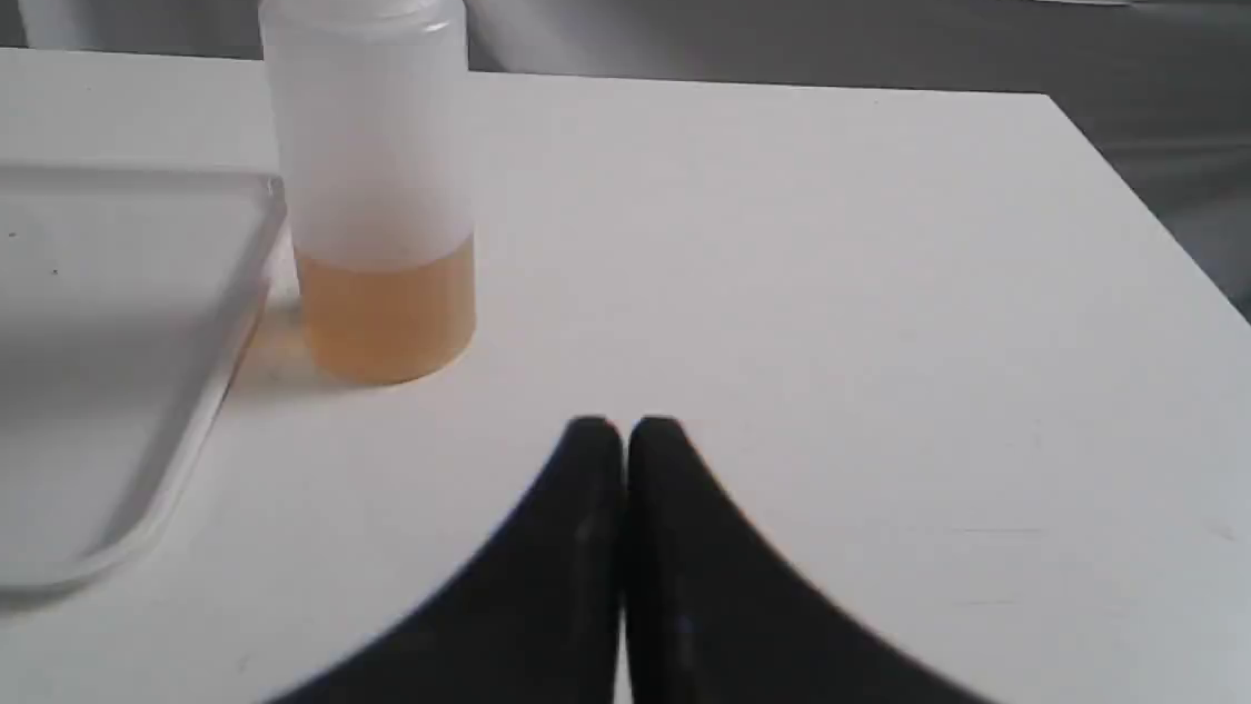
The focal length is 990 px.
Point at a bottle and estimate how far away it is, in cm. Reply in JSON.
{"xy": [359, 12], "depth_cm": 32.0}
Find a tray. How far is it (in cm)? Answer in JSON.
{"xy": [87, 268], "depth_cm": 45.1}
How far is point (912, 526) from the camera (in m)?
0.367
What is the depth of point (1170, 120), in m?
1.301
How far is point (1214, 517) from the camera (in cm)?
38.7
